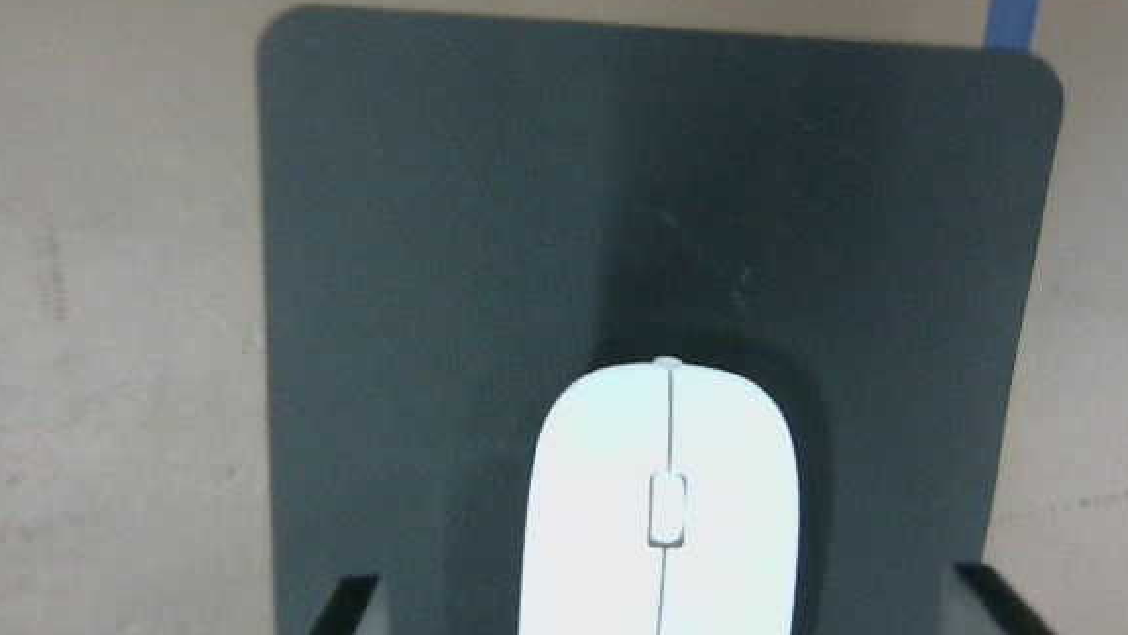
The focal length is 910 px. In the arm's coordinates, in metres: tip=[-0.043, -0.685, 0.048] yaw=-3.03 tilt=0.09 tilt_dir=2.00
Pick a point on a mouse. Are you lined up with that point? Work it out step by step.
Mouse: at (661, 545)
Going straight down, the gripper lands at: (648, 527)
Error right in the picture ≈ 0.003 m
Error up in the picture ≈ -0.004 m
Picture right, in the arm's axes = (cos(yaw), sin(yaw)) = (cos(-3.03), sin(-3.03)) = (-0.994, -0.111)
Picture up, in the arm's axes = (-sin(yaw), cos(yaw)) = (0.111, -0.994)
Move = error right * picture right + error up * picture up = 0.003 * (-0.994, -0.111) + (-0.004) * (0.111, -0.994) = (-0.003, 0.004) m
New position = tip + move = (-0.043, -0.685) + (-0.003, 0.004) = (-0.046, -0.681) m
Distance to move = sqrt((-0.003)^2 + 0.004^2) = 0.005 m
Lined up (within 0.02 m)? 0.005 < 0.02, so yes
